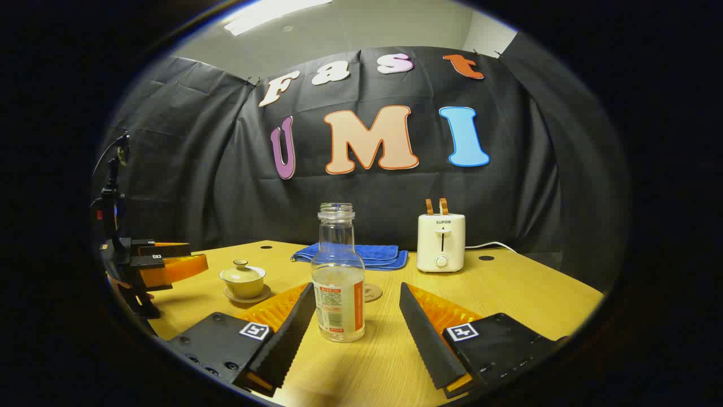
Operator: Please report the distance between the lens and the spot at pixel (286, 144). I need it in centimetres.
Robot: 79.4 cm
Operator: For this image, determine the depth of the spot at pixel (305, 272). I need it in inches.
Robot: 17.4 in
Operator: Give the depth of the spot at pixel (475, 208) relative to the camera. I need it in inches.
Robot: 22.0 in
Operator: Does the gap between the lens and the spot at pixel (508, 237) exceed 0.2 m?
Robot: yes
